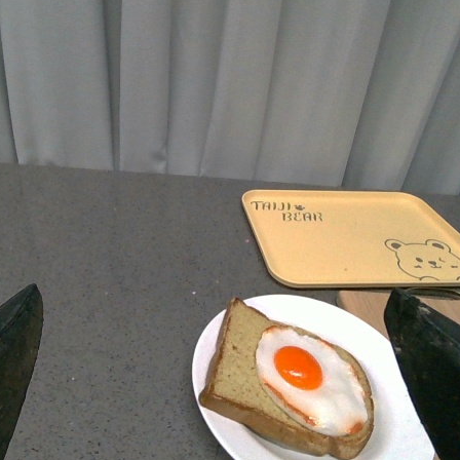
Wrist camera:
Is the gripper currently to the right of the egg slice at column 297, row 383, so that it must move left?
no

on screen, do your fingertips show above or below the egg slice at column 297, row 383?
above

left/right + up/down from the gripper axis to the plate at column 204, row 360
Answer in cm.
2 centimetres right, then 23 centimetres down

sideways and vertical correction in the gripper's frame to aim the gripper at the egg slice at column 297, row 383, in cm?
9 centimetres right, then 21 centimetres down

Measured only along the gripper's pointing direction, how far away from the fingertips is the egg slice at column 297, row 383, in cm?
15 centimetres

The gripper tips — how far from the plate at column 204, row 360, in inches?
11 inches

